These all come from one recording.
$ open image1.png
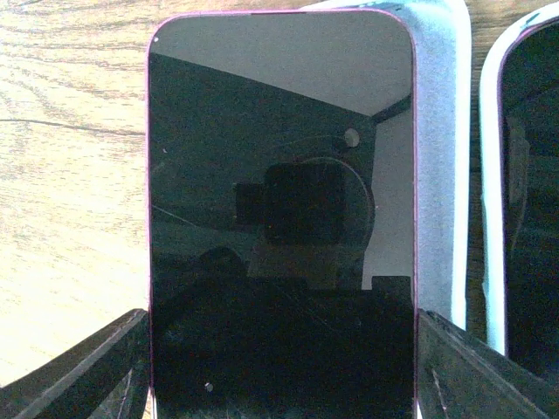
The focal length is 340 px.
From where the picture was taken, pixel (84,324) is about 18.4 cm away.
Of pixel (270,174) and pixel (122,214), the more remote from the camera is pixel (122,214).
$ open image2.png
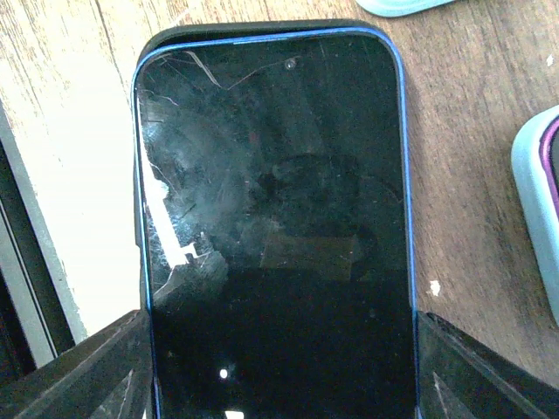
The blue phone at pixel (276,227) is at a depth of 8.9 cm.
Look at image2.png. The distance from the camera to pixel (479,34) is 10.5 cm.
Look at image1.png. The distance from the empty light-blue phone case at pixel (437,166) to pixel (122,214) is 13.4 cm.
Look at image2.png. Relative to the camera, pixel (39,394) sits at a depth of 5.4 cm.
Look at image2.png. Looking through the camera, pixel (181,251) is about 9.0 cm away.
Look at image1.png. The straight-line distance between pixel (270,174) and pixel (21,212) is 18.5 cm.
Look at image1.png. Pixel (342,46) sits 8.6 cm from the camera.
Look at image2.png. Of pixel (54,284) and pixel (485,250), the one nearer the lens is pixel (485,250).
